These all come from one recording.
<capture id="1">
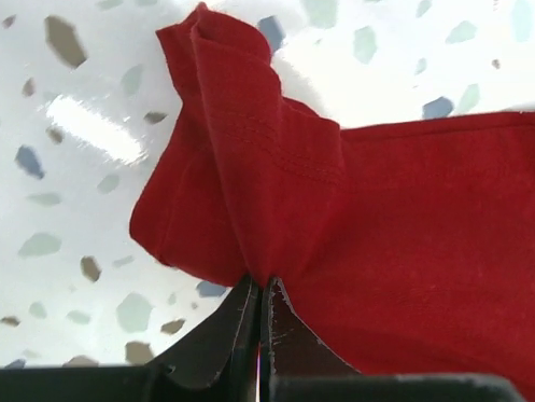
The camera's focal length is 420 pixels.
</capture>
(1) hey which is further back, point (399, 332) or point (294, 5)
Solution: point (399, 332)
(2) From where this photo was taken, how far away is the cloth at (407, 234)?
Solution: Around 0.210 meters.
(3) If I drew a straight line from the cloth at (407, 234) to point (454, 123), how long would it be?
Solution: I get 0.060 meters.
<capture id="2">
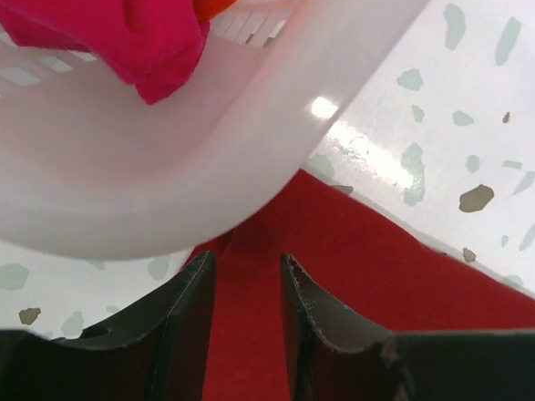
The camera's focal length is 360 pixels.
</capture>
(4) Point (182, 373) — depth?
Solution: That's 0.084 meters.
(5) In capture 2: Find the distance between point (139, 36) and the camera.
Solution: Depth: 0.072 meters.
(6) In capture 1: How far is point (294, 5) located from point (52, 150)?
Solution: It's about 0.126 meters.
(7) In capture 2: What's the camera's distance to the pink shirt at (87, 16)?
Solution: Looks like 0.069 meters.
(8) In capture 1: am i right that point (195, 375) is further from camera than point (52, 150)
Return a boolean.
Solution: false
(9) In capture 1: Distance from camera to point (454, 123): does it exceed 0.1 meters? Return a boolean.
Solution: true
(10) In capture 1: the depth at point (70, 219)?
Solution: Around 0.205 meters.
